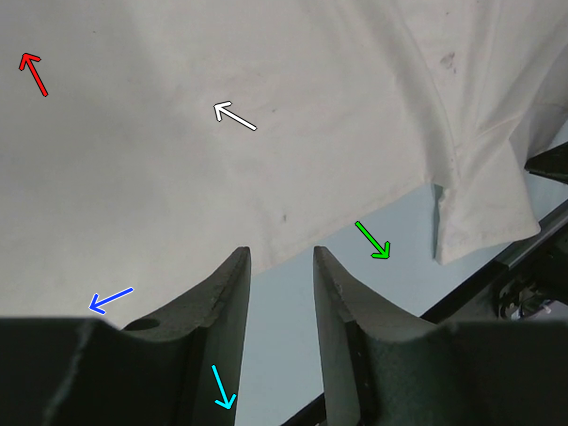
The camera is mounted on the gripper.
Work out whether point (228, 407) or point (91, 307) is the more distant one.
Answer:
point (91, 307)
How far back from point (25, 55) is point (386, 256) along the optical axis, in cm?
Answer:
17.4
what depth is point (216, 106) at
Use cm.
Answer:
21.1
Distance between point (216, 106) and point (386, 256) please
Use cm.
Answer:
20.7
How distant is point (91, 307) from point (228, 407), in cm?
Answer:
14.4
